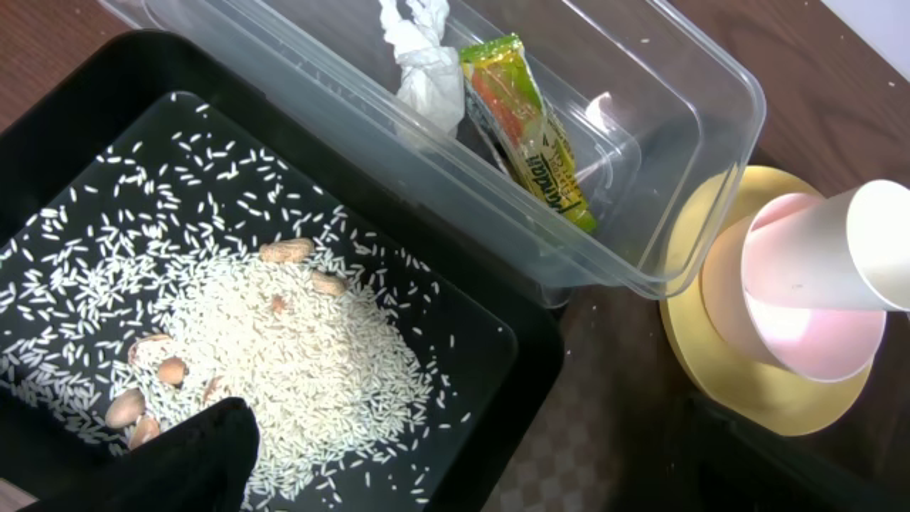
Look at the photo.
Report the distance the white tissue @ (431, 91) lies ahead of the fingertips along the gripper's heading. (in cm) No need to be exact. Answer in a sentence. Moving straight along its axis, the tool tip reaches the level of the white tissue @ (431, 91) after 20 cm.
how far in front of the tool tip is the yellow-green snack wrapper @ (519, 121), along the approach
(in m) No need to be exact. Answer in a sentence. Only counting the approach direction, the yellow-green snack wrapper @ (519, 121) is forward of the fingertip plane by 0.22 m.
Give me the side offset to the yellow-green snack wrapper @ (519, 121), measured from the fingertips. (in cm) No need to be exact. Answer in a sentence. Laterally, the yellow-green snack wrapper @ (519, 121) lies away from the gripper tips by 4 cm right.
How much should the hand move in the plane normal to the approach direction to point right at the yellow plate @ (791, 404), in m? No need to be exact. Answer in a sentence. It's 0.23 m right and 0.16 m down in the gripper's frame.
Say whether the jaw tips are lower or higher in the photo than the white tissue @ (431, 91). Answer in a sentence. In the photo, the jaw tips appear lower than the white tissue @ (431, 91).
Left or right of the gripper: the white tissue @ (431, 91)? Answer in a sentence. Relative to the end effector, the white tissue @ (431, 91) falls on the left.
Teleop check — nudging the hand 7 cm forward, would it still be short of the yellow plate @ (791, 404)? yes
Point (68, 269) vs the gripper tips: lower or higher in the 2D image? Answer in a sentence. Point (68, 269) is higher in the 2D image.
